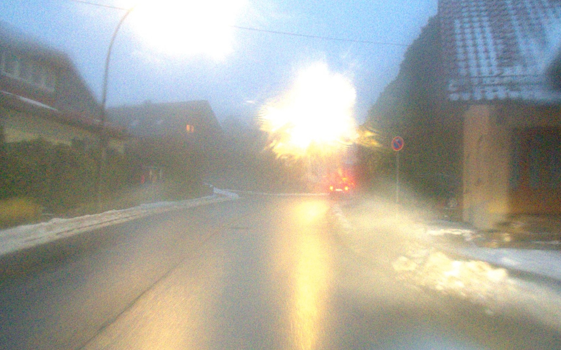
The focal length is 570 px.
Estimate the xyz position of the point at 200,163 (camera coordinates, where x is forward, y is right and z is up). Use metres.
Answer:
(35.20, -4.97, 0.65)

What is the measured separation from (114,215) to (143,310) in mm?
12908

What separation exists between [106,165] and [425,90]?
49.6 ft

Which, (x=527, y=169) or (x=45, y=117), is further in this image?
(x=45, y=117)

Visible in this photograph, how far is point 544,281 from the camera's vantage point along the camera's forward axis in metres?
8.02

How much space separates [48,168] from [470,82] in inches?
458

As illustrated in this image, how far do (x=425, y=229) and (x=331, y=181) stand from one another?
32.9m

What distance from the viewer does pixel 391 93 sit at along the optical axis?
92.1 feet

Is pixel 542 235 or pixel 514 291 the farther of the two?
pixel 542 235

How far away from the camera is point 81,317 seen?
6234mm

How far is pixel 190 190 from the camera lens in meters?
34.0

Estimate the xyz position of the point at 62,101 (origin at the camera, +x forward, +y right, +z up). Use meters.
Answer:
(22.73, -8.63, 2.78)

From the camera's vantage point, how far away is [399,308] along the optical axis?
6918mm

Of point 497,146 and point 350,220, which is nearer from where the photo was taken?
point 497,146

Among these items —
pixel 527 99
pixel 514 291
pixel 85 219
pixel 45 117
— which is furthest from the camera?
pixel 45 117

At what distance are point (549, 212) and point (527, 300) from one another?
7.41 m

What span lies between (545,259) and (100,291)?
7224 millimetres

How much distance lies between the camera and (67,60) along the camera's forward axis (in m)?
26.4

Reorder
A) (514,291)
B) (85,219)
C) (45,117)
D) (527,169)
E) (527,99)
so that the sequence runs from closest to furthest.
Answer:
1. (514,291)
2. (527,99)
3. (527,169)
4. (85,219)
5. (45,117)

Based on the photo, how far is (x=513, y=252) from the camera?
1068 centimetres

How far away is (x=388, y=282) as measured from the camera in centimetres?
863

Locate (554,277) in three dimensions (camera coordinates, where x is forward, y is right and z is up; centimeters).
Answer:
(842, 413, -148)

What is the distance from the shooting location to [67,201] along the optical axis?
17.8 m
